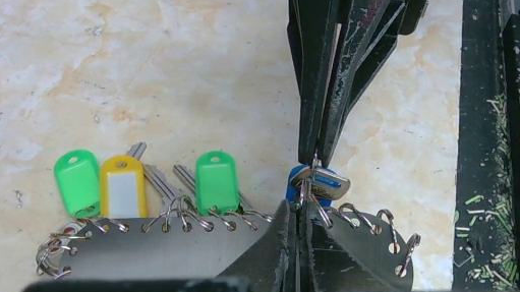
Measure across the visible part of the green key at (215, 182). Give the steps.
Actual size: about 2.1 cm
Edge pixels: (197, 183), (237, 182)
Size in the image = sqrt((237 - 197)^2 + (183 - 182)^2) = 40 px
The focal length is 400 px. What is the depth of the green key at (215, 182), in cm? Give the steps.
Depth = focal length * actual size / size in the image = 400 * 2.1 / 40 = 21.0 cm
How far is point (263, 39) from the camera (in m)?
0.296
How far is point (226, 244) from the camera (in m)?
0.160
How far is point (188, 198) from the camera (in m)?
0.211
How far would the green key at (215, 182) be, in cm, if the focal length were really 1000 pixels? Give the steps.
Depth = focal length * actual size / size in the image = 1000 * 2.1 / 40 = 52.5 cm
